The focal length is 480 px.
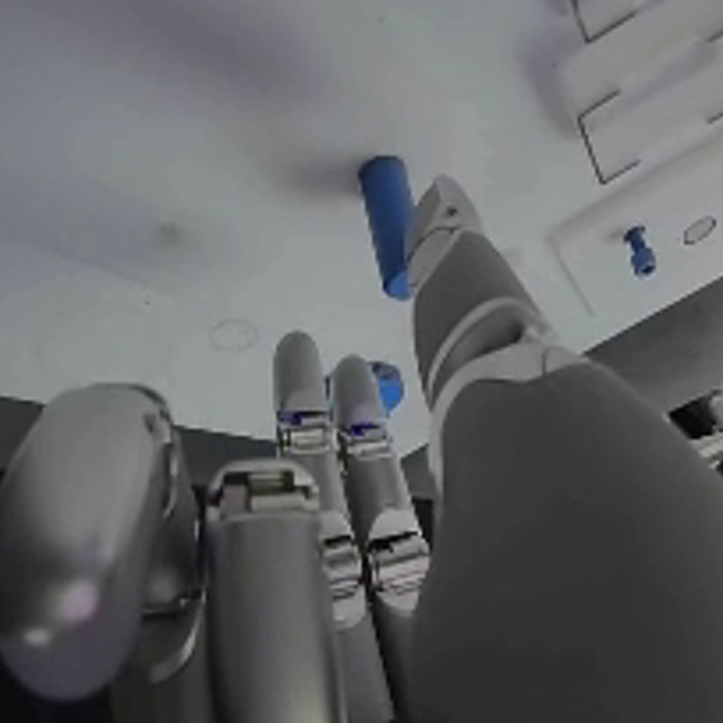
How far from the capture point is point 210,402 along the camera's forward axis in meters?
0.282

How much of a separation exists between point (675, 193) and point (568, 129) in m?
0.078

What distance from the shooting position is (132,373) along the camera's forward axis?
0.778ft

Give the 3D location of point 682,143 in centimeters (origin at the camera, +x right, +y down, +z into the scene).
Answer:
(14.2, -8.8, 18.0)

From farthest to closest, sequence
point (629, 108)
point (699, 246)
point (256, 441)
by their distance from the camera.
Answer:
point (256, 441) > point (699, 246) > point (629, 108)

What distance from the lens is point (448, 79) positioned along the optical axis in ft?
0.488

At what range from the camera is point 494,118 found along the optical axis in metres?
0.164

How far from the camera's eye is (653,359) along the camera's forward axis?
1.368 ft

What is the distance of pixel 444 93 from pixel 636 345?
12.66 inches

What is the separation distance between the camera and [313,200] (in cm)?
18.0

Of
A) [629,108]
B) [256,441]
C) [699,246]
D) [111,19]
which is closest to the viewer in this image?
[111,19]

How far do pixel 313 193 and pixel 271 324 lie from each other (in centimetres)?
7.2

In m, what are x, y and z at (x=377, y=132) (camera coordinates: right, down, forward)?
(0.004, -0.064, 0.162)

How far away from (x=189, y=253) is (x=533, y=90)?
135 millimetres

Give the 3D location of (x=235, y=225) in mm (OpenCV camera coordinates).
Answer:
(-48, -41, 179)

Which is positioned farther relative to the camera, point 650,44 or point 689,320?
point 689,320

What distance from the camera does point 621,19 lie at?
12.0 centimetres

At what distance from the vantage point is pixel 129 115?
132 mm

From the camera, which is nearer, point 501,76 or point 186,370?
point 501,76

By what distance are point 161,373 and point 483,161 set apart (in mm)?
177

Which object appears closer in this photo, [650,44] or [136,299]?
[650,44]

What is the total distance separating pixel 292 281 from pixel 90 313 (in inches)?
3.54

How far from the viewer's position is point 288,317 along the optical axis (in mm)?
234
